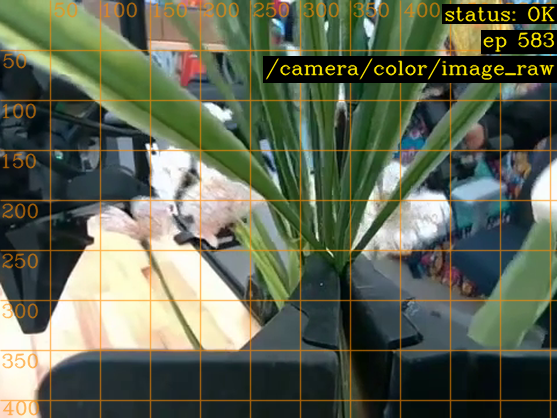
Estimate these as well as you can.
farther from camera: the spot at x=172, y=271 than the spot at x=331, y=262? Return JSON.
{"result": true}
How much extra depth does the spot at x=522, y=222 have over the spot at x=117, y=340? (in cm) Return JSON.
{"result_cm": 107.8}
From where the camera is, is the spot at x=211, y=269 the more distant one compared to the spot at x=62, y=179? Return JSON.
{"result": true}
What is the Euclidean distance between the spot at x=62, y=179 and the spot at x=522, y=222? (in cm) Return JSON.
{"result_cm": 171.7}
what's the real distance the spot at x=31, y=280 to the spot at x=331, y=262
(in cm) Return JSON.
{"result_cm": 27.3}
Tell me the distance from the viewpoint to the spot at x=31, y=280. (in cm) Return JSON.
{"result_cm": 28.5}
